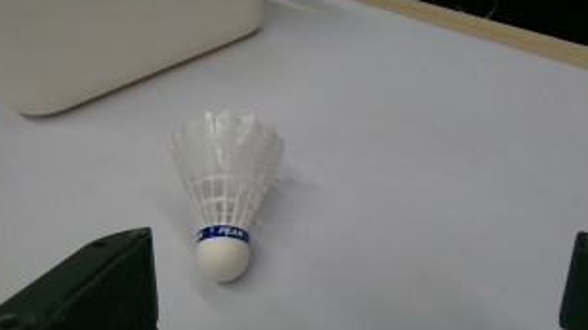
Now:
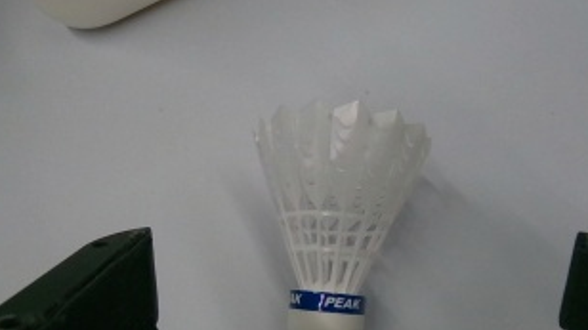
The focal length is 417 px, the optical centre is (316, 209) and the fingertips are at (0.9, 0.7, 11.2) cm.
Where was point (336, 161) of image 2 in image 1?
[219, 143]
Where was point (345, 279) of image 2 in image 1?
[232, 218]
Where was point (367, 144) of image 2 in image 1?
[237, 133]
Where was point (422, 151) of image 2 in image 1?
[277, 145]
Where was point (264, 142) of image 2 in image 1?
[175, 146]
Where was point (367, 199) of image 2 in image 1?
[242, 166]
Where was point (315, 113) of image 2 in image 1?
[205, 119]
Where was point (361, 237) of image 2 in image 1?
[241, 192]
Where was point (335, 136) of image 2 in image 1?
[217, 129]
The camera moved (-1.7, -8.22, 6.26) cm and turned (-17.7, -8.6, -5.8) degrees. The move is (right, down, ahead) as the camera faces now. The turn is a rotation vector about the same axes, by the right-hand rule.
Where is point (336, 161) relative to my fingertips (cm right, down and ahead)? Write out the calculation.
In image 1: (219, 143)
Lens distortion: small
Without the rotation = (219, 143) rotated by (17.7, 8.6, 5.8) degrees = (291, -5)
Disparity in y = -5 − 161 = -166 px
Pixels from centre = -5 − 209 = -214 px
Depth = (focal length × move down − pixels from centre × move ahead) ÷ disparity = (417 × (-8.22) − (-214) × 6.26) ÷ (-166) = (-3427.74 − (-1339.64)) ÷ (-166) = -2088.1 ÷ (-166) = 12.6 cm
Right of the camera = (x − centre x) × depth ÷ focal length = (336 − 316) × 12.6 ÷ 417 = 0.6 cm
Down from the camera = (y − centre y) × depth ÷ focal length = (161 − 209) × 12.6 ÷ 417 = -1.5 cm
From the fingertips = (right, down, depth) − fingertips = (0.6, -1.5, 12.6) − (0.9, 0.7, 11.2) = (-0.3, -2.2, 1.4) cm
Would the fingertips close on that exact spot? no
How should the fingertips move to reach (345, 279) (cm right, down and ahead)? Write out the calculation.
In image 1: (232, 218)
Lens distortion: small
Without the rotation = (232, 218) rotated by (17.7, 8.6, 5.8) degrees = (300, 81)
Disparity in y = 81 − 279 = -198 px
Pixels from centre = 81 − 209 = -128 px
Depth = (focal length × move down − pixels from centre × move ahead) ÷ disparity = (417 × (-8.22) − (-128) × 6.26) ÷ (-198) = (-3427.74 − (-801.28)) ÷ (-198) = -2626.46 ÷ (-198) = 13.3 cm
Right of the camera = (x − centre x) × depth ÷ focal length = (345 − 316) × 13.3 ÷ 417 = 0.9 cm
Down from the camera = (y − centre y) × depth ÷ focal length = (279 − 209) × 13.3 ÷ 417 = 2.2 cm
From the fingertips = (right, down, depth) − fingertips = (0.9, 2.2, 13.3) − (0.9, 0.7, 11.2) = (0.0, 1.5, 2.1) cm
Would the fingertips close on that exact spot? no
